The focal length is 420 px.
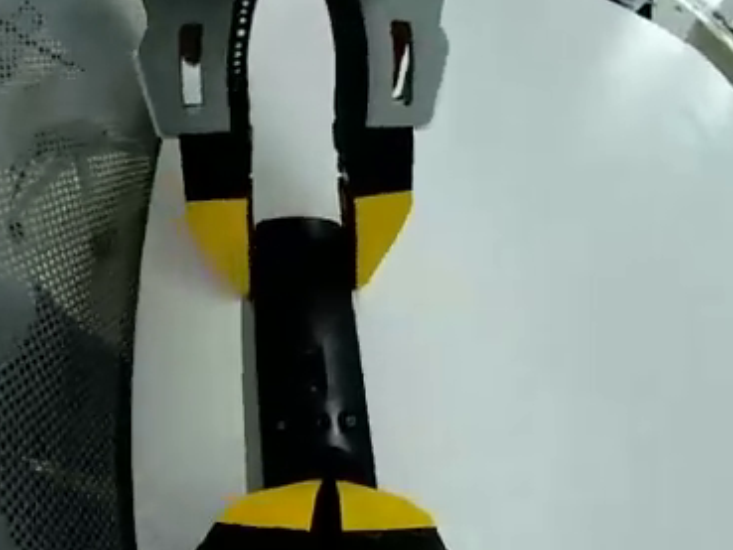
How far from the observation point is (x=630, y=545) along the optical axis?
0.14 meters

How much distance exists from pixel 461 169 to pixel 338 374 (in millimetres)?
142

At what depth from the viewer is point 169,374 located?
0.14 metres

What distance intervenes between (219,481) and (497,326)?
133 millimetres

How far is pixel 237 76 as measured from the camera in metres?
0.12

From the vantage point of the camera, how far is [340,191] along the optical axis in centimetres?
15.6

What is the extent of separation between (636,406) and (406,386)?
0.13 meters

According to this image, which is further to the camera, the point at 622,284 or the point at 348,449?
the point at 622,284

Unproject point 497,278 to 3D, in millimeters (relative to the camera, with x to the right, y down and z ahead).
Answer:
(64, 2, 196)

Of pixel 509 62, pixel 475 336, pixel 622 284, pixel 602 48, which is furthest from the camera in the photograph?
pixel 602 48

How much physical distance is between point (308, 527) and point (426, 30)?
0.14 metres

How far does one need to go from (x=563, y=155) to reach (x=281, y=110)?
0.19 metres

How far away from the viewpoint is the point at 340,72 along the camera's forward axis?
12.8cm

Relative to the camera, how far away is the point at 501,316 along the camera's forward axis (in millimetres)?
186

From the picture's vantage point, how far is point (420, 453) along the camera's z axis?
148 mm

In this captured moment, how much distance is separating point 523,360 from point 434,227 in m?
0.08

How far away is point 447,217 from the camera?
0.21 metres

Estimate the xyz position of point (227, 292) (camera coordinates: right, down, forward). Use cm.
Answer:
(-5.7, 0.7, 16.5)

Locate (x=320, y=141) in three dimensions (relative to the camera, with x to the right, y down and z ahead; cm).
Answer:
(-2.4, -7.3, 22.0)

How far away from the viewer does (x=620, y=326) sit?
19.8 cm

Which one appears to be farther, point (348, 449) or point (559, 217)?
point (559, 217)

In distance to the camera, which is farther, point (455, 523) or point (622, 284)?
point (622, 284)

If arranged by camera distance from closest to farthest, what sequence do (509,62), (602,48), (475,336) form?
(475,336) → (509,62) → (602,48)
